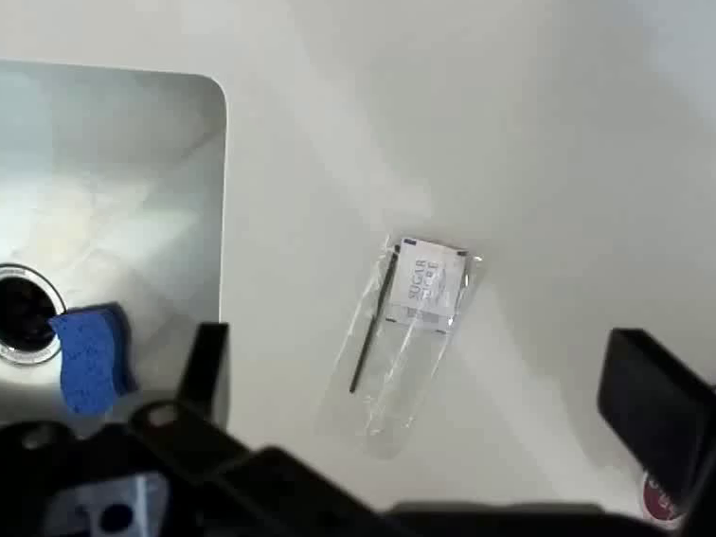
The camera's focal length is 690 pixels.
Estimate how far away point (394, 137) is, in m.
0.46
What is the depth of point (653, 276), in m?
0.45
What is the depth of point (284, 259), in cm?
50.2
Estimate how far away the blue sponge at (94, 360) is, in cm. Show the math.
Physical span ≈ 7.4 cm
Endpoints: (60, 367), (128, 355)
Span in pixels = √((128 − 60)² + (367 − 355)²) = 69 px
Depth = focal length × physical span / span in pixels = 690 × 7.4 / 69 = 74.0 cm
